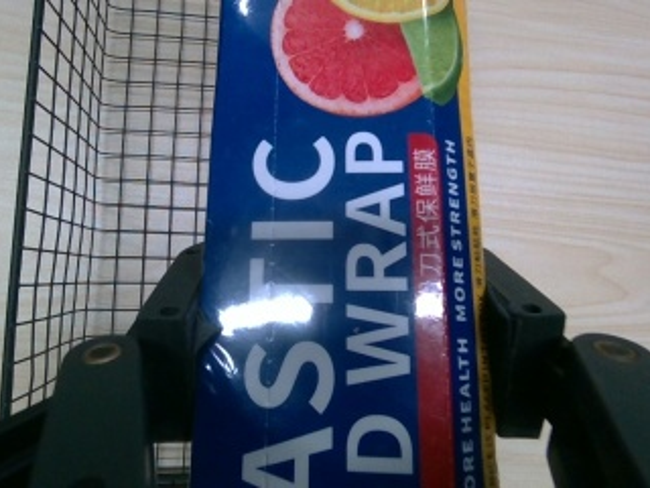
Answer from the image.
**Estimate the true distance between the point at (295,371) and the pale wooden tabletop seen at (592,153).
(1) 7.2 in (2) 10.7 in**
(2) 10.7 in

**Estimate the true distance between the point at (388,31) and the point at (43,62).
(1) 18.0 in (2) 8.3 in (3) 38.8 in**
(2) 8.3 in

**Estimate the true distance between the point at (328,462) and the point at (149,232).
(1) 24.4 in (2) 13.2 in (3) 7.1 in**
(3) 7.1 in

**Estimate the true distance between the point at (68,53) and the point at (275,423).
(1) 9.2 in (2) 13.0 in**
(1) 9.2 in

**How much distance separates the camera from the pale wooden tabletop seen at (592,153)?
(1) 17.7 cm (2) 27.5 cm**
(2) 27.5 cm

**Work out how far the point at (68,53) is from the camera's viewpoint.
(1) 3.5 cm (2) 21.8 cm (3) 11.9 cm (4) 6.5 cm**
(2) 21.8 cm

